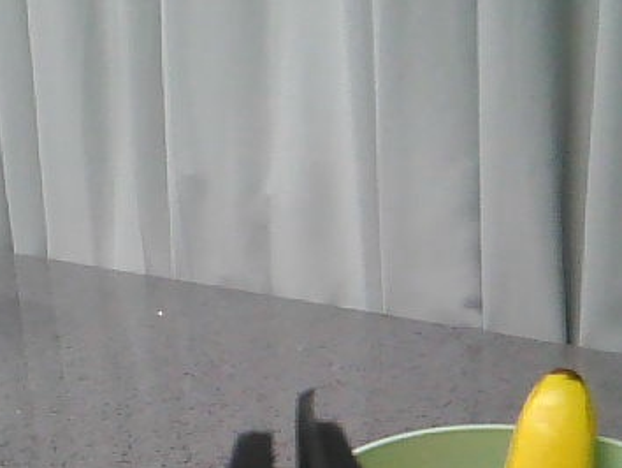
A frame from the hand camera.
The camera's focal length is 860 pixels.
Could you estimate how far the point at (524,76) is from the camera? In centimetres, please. 80.4 centimetres
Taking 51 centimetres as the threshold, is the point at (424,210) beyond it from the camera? yes
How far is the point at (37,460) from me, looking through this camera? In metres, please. 0.632 metres
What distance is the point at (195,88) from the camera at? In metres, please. 1.031 metres
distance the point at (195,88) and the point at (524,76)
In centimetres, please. 40.3 centimetres
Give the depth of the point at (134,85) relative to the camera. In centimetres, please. 107.9 centimetres
